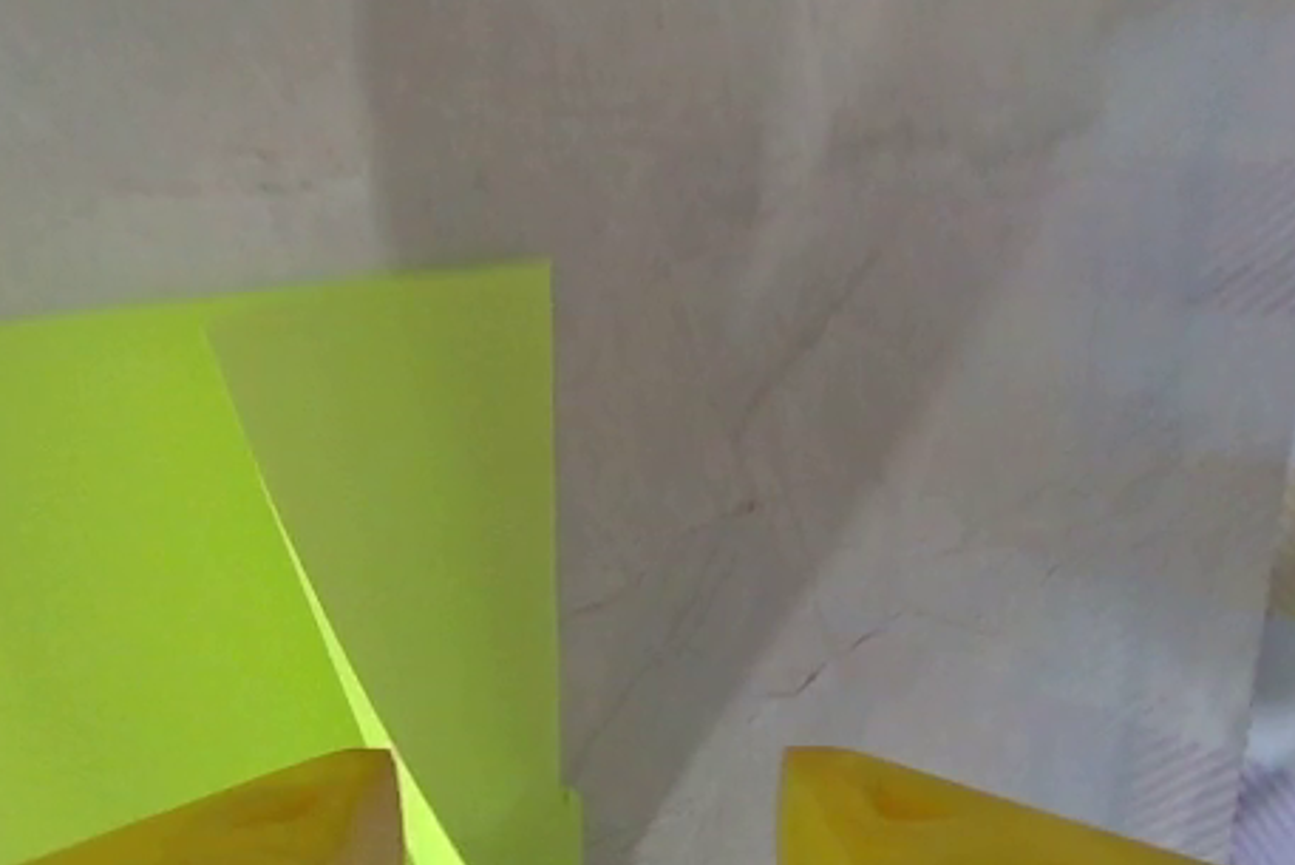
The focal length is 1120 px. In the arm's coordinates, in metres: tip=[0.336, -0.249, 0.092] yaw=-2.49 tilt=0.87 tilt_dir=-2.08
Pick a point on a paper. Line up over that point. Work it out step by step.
Paper: pixel (145, 653)
Spot straight below the gripper: (156, 604)
Offset right in the picture ≈ -0.001 m
Offset up in the picture ≈ -0.007 m
Picture right, in the arm's axes = (cos(yaw), sin(yaw)) = (cos(-2.49), sin(-2.49)) = (-0.795, -0.606)
Picture up, in the arm's axes = (-sin(yaw), cos(yaw)) = (0.606, -0.795)
Move = offset right × picture right + offset up × picture up = -0.001 × (-0.795, -0.606) + (-0.007) × (0.606, -0.795) = (-0.003, 0.006) m
Goal = tip + move = (0.336, -0.249) + (-0.003, 0.006) = (0.333, -0.243) m
Distance to move = √((-0.003)² + 0.006²) = 0.007 m
Lined up before moving (within 0.02 m)? 0.007 < 0.02, so yes
